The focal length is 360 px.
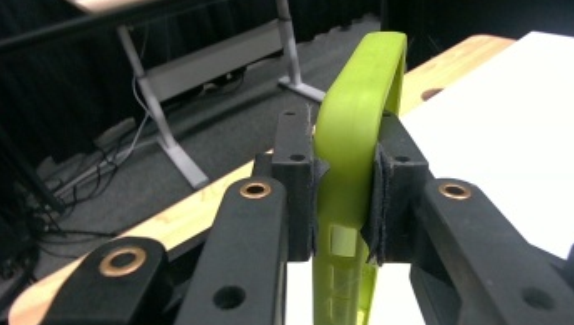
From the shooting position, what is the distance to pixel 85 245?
136.8cm

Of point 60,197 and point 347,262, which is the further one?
point 60,197

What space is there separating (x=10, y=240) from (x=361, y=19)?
2448 millimetres

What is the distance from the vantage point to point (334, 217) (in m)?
0.10

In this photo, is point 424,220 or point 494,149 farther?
point 494,149

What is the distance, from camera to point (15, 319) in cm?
34.4

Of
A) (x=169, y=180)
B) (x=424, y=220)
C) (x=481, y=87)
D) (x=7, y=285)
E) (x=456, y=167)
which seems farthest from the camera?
(x=169, y=180)

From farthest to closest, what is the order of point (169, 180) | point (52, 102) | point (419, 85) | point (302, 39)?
point (302, 39) → point (52, 102) → point (169, 180) → point (419, 85)

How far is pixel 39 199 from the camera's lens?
1.35 m

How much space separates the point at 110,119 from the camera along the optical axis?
193.8cm

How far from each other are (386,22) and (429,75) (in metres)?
1.04

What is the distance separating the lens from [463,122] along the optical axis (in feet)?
1.39

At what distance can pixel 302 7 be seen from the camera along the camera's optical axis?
7.709 feet

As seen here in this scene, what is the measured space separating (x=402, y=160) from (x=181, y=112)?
207.1 centimetres

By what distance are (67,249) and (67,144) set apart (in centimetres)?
67.7

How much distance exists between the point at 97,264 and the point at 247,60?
1883mm

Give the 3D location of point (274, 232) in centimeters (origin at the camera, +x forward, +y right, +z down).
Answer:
(6.6, -0.2, 1.2)

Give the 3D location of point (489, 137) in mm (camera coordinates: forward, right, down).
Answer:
(393, 229, -28)

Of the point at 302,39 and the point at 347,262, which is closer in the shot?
the point at 347,262

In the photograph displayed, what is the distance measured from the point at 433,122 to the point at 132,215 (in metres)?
1.30

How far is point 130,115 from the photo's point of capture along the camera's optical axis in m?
1.99

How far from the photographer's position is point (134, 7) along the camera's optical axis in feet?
3.02

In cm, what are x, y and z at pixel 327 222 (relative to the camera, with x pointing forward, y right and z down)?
(9.9, 1.1, 1.6)
